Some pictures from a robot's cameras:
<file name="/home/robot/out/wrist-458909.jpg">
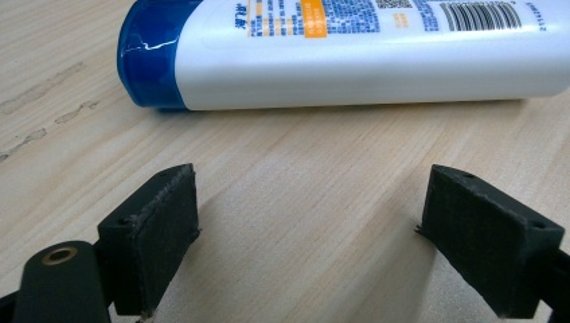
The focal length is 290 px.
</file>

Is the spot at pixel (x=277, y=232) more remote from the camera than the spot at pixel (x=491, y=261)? Yep
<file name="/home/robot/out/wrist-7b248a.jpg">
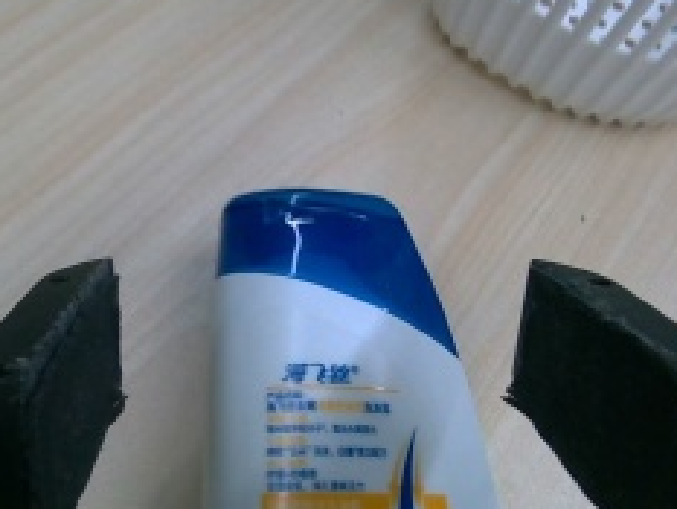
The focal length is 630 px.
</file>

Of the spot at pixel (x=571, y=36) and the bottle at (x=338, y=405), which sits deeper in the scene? The spot at pixel (x=571, y=36)
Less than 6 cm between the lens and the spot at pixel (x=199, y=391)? Nope
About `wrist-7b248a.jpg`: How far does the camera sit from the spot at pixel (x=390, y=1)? Around 22 cm
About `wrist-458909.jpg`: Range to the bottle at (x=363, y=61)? Around 10 cm
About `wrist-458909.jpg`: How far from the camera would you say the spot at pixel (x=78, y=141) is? Around 12 cm
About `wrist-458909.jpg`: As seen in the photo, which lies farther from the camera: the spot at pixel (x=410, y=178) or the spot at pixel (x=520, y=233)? The spot at pixel (x=410, y=178)
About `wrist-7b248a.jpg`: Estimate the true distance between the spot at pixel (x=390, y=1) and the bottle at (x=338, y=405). Around 15 cm
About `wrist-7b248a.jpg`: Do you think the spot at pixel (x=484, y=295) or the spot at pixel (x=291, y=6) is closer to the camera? The spot at pixel (x=484, y=295)
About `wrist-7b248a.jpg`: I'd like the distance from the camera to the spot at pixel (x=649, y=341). Around 8 cm
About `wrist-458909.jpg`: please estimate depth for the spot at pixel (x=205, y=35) Around 10 cm
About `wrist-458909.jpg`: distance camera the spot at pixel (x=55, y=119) Around 13 cm
